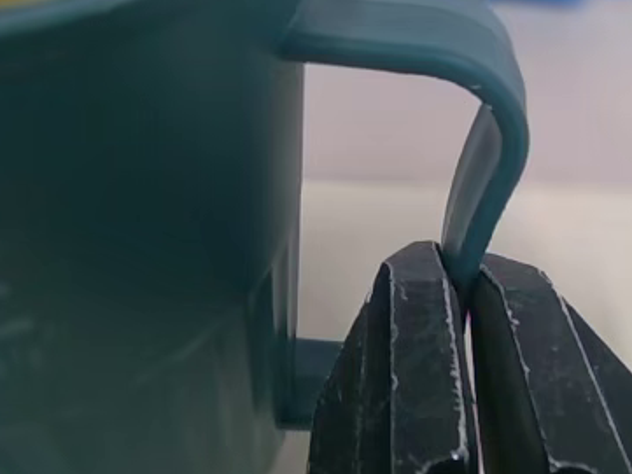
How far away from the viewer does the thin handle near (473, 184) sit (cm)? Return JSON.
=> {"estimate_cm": 7.7}
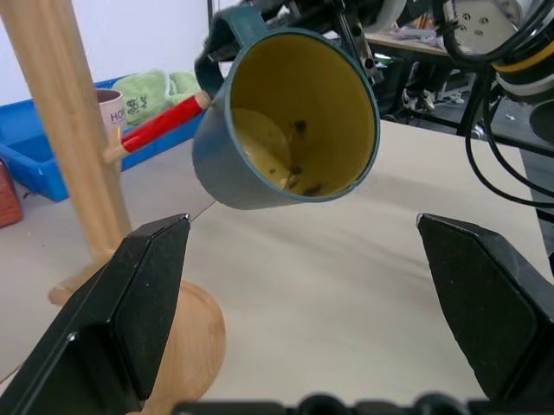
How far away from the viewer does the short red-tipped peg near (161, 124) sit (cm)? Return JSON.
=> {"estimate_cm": 16.9}
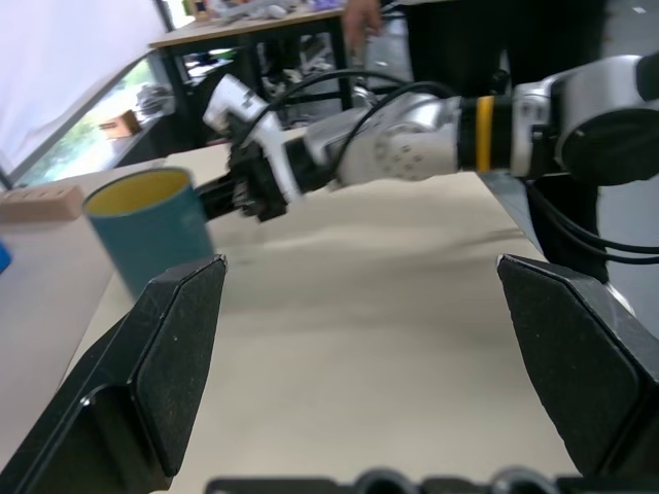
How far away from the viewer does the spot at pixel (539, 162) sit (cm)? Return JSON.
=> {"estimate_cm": 28.8}
